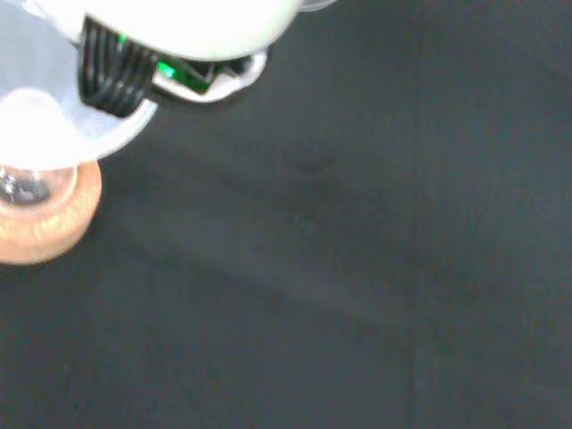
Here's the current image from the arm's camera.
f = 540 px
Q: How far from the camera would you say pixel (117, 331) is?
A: Approximately 0.321 m
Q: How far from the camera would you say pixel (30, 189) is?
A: Approximately 0.289 m
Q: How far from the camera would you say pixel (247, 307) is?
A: Approximately 0.367 m
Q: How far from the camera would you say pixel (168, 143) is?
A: Approximately 0.388 m
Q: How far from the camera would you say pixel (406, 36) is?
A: Approximately 0.584 m
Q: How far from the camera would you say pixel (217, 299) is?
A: Approximately 0.359 m
